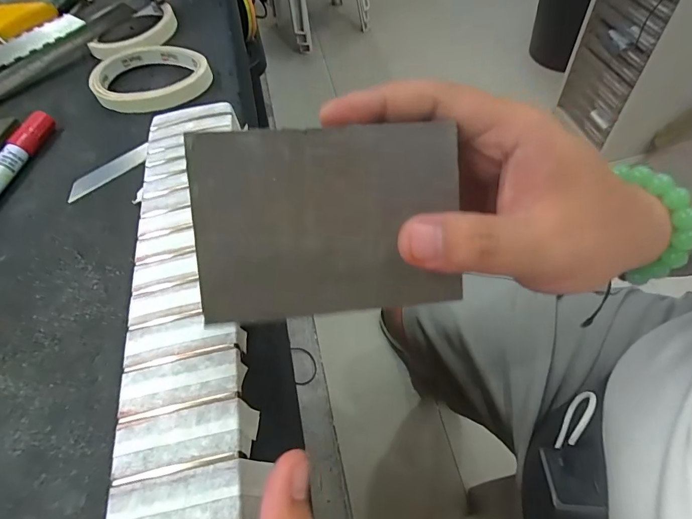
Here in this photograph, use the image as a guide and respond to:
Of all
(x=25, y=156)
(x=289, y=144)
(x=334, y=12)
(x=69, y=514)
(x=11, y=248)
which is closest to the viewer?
(x=289, y=144)

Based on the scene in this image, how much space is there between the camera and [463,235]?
14.1 cm

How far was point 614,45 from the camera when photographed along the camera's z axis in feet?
3.500

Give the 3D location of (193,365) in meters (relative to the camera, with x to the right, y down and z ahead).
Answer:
(-0.066, 0.046, 0.174)

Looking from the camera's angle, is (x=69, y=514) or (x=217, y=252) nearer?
(x=217, y=252)

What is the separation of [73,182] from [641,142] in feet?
4.575

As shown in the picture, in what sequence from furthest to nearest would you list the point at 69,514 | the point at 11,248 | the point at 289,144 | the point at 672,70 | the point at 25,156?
the point at 672,70 > the point at 25,156 > the point at 11,248 > the point at 69,514 > the point at 289,144

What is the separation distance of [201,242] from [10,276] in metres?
0.187

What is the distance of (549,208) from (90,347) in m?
0.235

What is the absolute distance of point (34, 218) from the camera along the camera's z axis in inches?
10.74

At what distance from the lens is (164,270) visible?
20.2 cm

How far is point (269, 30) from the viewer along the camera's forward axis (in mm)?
1836

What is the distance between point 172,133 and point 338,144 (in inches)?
6.64

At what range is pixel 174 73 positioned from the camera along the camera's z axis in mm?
363

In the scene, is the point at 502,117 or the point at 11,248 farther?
the point at 11,248

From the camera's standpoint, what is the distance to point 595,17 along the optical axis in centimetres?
101.3

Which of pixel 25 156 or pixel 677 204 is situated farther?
pixel 25 156

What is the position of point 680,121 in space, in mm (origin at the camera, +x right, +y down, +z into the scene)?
(932, -385, 1121)

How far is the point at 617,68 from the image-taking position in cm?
104.2

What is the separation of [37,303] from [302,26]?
5.800 feet

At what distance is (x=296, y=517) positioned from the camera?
0.135 meters

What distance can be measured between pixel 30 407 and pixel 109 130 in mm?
215

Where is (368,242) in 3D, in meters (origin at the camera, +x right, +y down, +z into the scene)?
(0.009, -0.006, 0.153)
